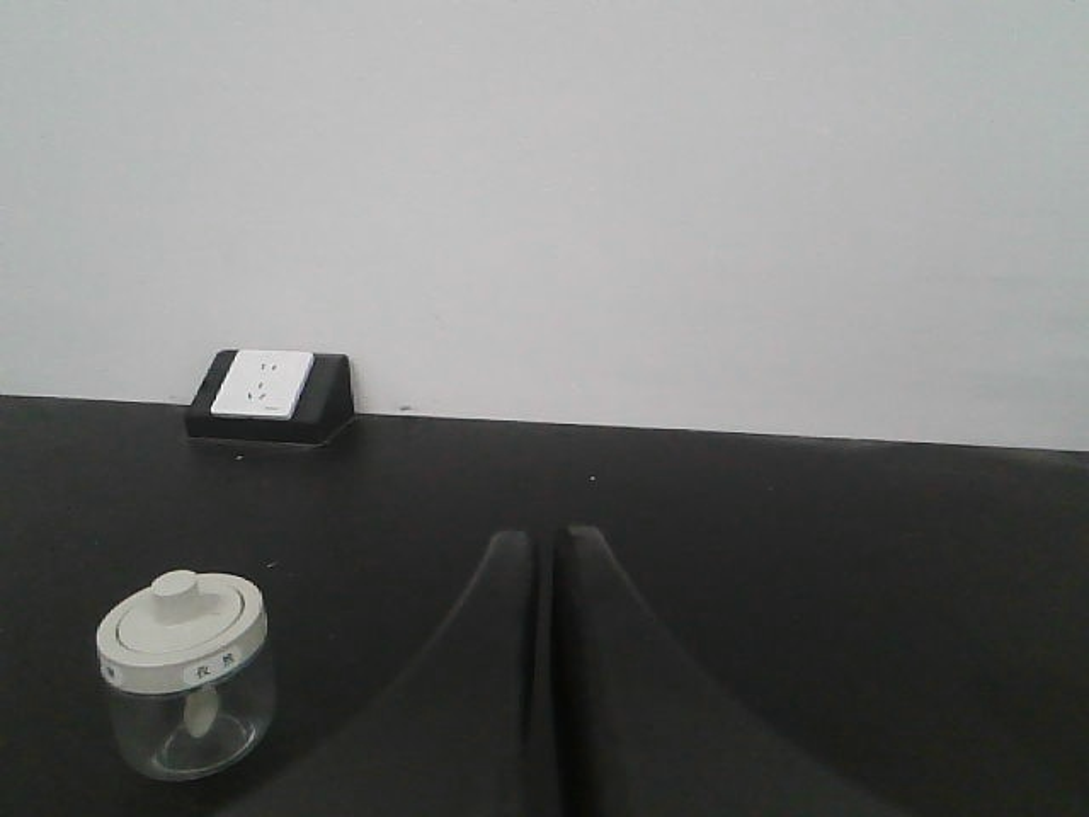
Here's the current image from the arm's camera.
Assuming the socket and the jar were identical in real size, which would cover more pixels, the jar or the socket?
the jar

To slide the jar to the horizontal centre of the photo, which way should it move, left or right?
right

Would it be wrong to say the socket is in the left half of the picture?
no

